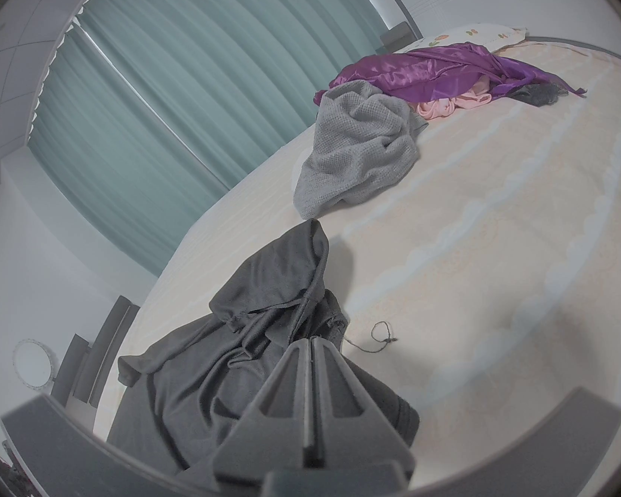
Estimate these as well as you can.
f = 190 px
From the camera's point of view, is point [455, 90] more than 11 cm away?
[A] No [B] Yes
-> B
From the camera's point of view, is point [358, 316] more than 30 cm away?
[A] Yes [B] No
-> B
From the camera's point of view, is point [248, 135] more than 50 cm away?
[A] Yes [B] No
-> A
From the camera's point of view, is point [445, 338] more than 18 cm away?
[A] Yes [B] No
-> B
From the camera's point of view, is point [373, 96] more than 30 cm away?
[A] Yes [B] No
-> B
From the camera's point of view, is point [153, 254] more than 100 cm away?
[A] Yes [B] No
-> A
